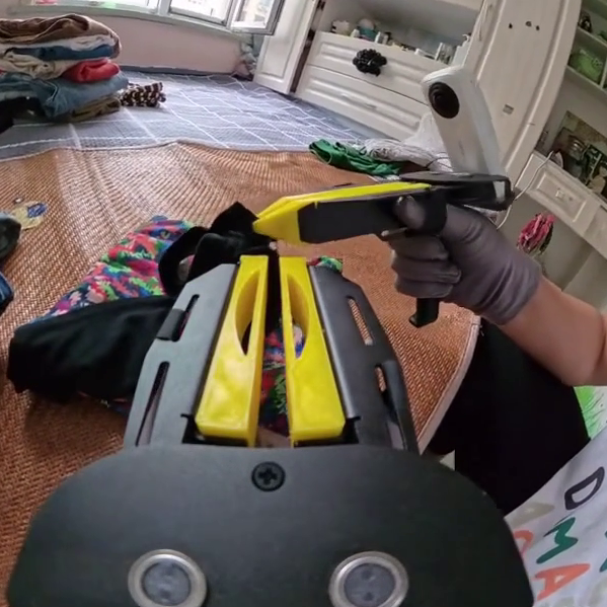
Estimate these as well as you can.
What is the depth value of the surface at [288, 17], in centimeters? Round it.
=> The estimated depth of the surface at [288, 17] from the camera is 189 cm.
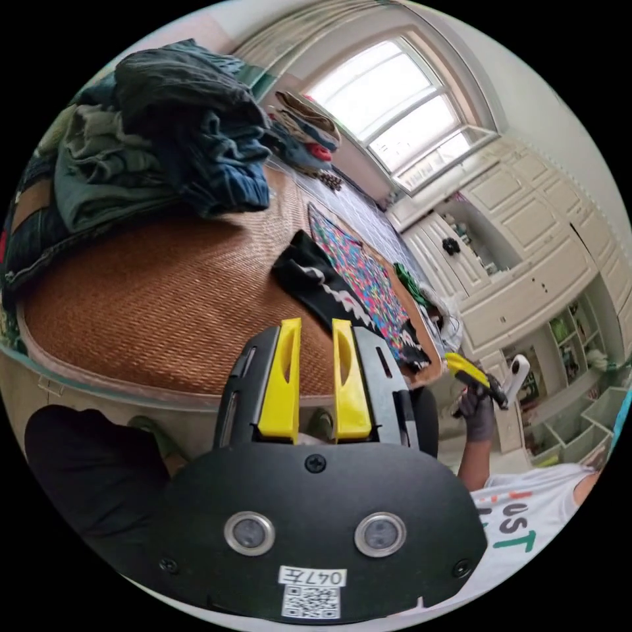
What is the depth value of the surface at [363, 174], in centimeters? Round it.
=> The estimated depth of the surface at [363, 174] from the camera is 248 cm.
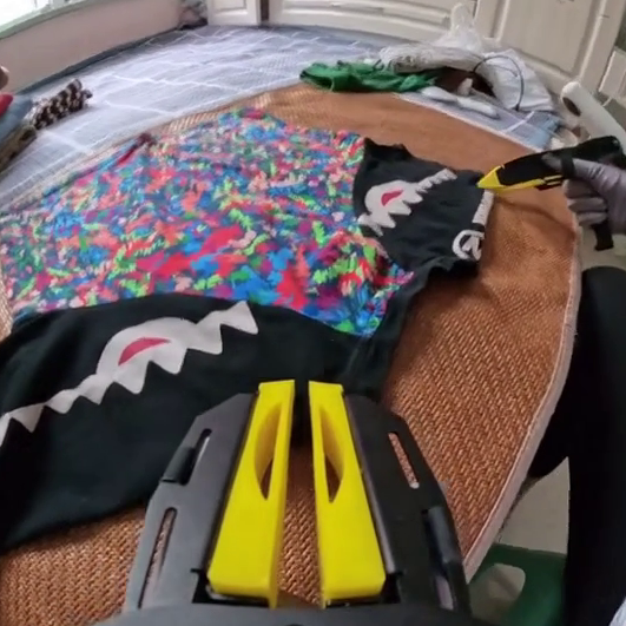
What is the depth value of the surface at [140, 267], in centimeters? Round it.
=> The estimated depth of the surface at [140, 267] from the camera is 39 cm.
